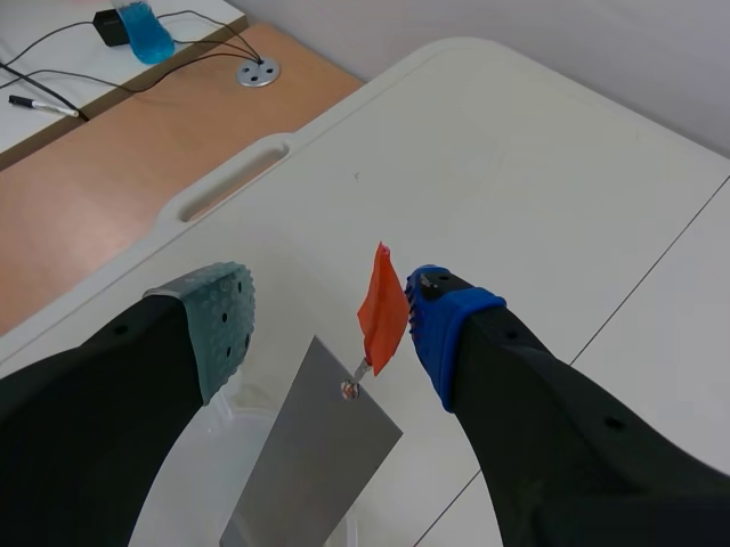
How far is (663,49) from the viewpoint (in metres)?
0.388

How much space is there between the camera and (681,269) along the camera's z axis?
295 millimetres

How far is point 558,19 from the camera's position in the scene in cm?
43.7

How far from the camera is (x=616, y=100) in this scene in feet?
1.477

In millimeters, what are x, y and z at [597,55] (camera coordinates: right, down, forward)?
(222, -213, 434)

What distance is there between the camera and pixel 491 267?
1.000 feet

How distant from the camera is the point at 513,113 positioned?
14.69 inches

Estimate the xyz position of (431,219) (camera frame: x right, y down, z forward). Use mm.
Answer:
(44, -38, 326)

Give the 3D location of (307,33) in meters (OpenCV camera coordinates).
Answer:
(-0.110, -0.409, 0.762)

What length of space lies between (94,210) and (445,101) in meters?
0.526

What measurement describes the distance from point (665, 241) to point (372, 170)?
216 millimetres

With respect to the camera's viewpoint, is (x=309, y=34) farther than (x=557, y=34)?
Yes

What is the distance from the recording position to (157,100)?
739 mm

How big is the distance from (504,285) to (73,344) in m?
0.287

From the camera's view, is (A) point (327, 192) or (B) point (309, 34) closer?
(A) point (327, 192)

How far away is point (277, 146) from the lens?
1.227 feet

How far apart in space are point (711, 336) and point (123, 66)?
90.6cm

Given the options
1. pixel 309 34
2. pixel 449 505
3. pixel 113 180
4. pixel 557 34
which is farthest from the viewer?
pixel 309 34

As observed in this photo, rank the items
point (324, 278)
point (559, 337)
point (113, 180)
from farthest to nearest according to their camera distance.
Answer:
1. point (113, 180)
2. point (324, 278)
3. point (559, 337)

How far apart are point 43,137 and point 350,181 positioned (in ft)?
2.116

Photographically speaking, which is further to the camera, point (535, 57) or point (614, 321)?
point (535, 57)

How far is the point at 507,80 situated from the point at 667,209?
0.173 meters

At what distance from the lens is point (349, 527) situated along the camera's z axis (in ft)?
0.762
